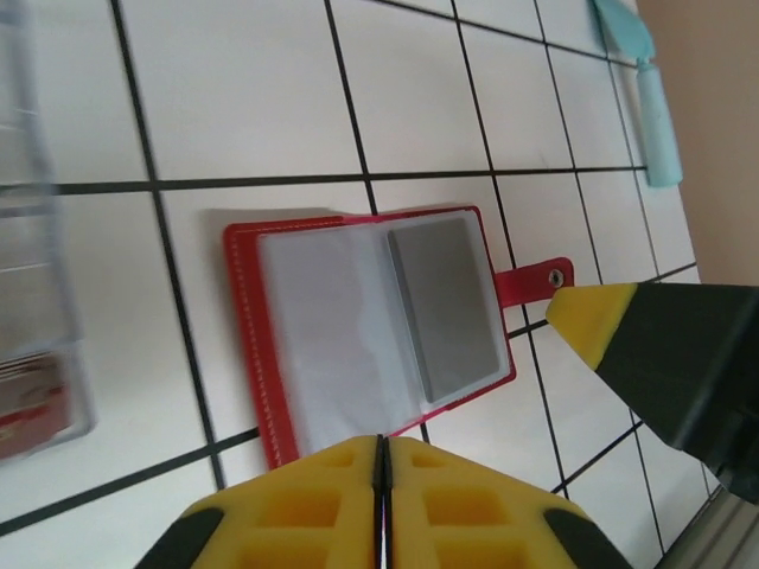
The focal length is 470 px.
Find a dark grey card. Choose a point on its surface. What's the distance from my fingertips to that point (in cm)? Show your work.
Where the fingertips would meet: at (384, 458), depth ≈ 9.4 cm
Dark grey card: at (433, 254), depth ≈ 23.9 cm
Forward = object depth - fingertip depth = 23.9 - 9.4 = 14.5 cm
Right of the fingertips ≈ 2.7 cm
Down from the fingertips ≈ -5.1 cm
Straight-line distance = sqrt(forward^2 + right^2 + down^2) = sqrt(14.5^2 + 2.7^2 + (-5.1)^2) = 15.6 cm
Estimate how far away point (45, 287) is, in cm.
14.9
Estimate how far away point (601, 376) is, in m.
0.168
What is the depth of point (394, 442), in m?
0.085
